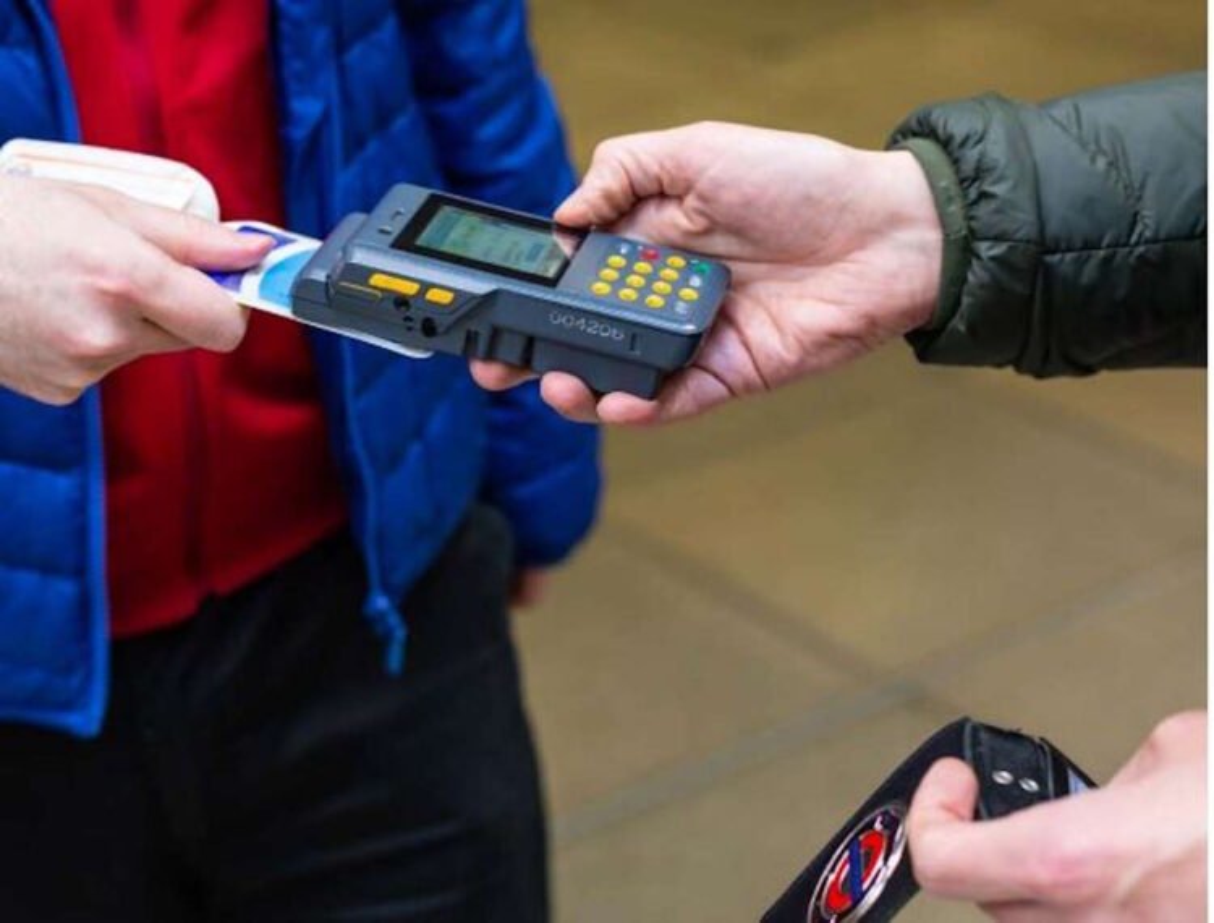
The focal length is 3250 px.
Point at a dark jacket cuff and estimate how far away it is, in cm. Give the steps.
Position in the image: (947, 222)
Endpoints: (933, 141), (952, 318)
Size in pixels = √((952 - 933)² + (318 - 141)²) = 178 px
Actual size ≈ 7.6 cm
Distance = focal length × actual size / size in pixels = 3250 × 7.6 / 178 = 138.8 cm
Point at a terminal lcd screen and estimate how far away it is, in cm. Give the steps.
Position in the image: (491, 242)
Endpoints: (410, 225), (572, 256)
Size in pixels = √((572 - 410)² + (256 - 225)²) = 165 px
Actual size ≈ 6.9 cm
Distance = focal length × actual size / size in pixels = 3250 × 6.9 / 165 = 135.9 cm
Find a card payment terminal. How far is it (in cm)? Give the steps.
Position in the image: (512, 289)
Endpoints: (311, 259), (713, 318)
Size in pixels = √((713 - 311)² + (318 - 259)²) = 406 px
Actual size ≈ 16.6 cm
Distance = focal length × actual size / size in pixels = 3250 × 16.6 / 406 = 132.9 cm
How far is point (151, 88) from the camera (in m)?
1.440
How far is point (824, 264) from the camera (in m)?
1.451
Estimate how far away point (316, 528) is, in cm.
155.0
